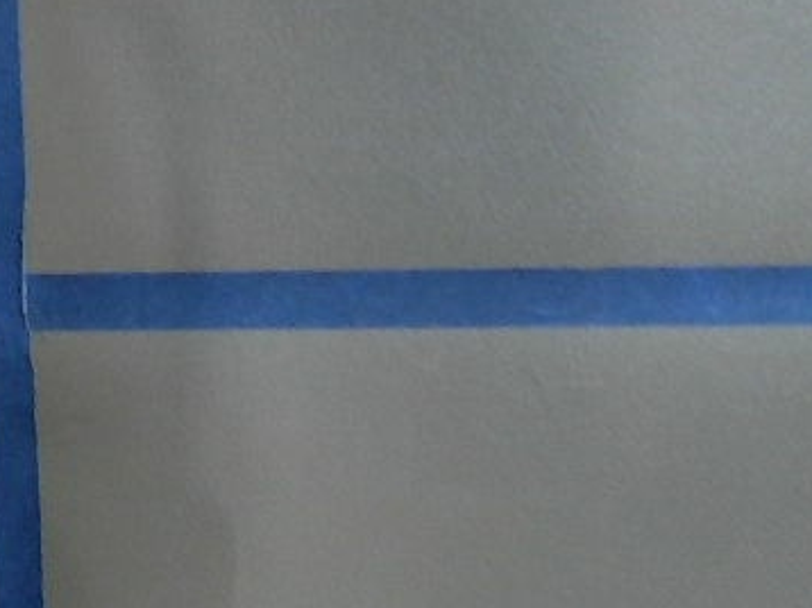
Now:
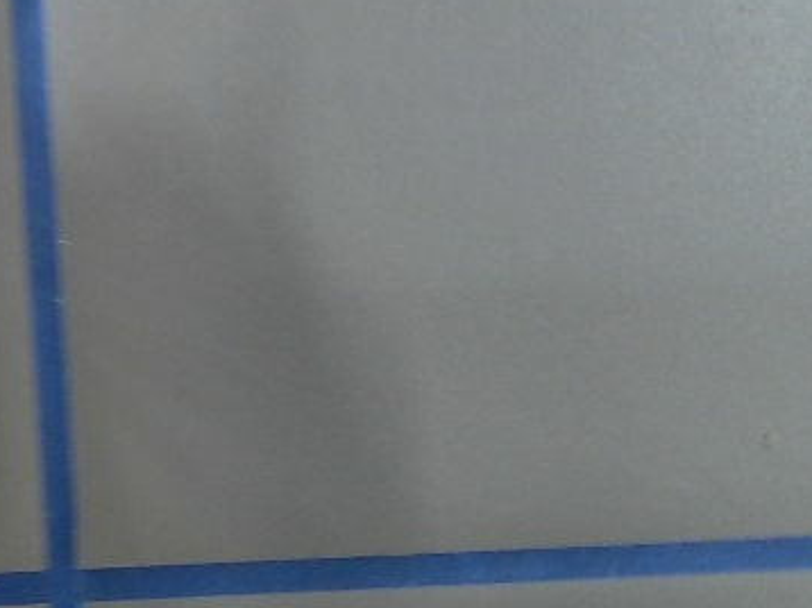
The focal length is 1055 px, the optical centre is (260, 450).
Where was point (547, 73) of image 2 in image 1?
out of view
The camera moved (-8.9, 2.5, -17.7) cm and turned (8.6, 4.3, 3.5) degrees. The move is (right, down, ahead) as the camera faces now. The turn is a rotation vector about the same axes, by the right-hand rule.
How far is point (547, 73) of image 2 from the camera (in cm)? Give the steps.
In image 1: out of view, so can't triangulate
Depth by eye ≈ 35.7 cm
